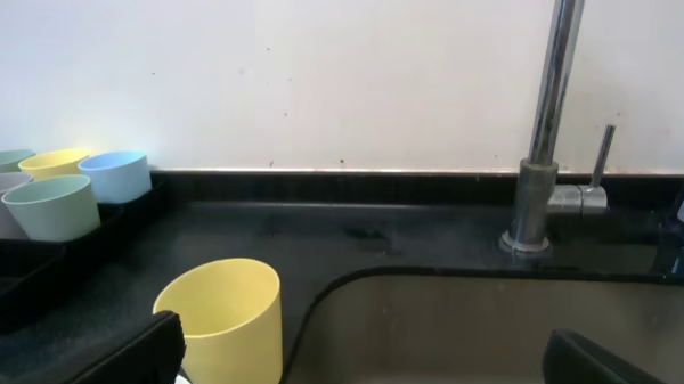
Swiping the tap at [543, 198] away from the gripper: left or right, from the camera's view? Return JSON. -> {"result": "right"}
If someone wrongly assumed the yellow cup at [221, 296] and the tap at [543, 198] were equally far from the camera, would they underestimate or overestimate how big the yellow cup at [221, 296] is compared with the tap at [543, 198]? Return JSON. -> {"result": "overestimate"}
If this image loads line by line from the bottom up, which of the tap at [543, 198] or the yellow cup at [221, 296] appears on screen first? Return JSON. -> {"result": "the yellow cup"}
Is `depth(the tap at [543, 198]) - depth(the yellow cup at [221, 296])` negative or positive? Return JSON. -> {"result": "positive"}
When the wrist drifts left in the image from above the yellow cup at [221, 296], is it going toward or away from the tap at [543, 198]? Return JSON. -> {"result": "away from"}
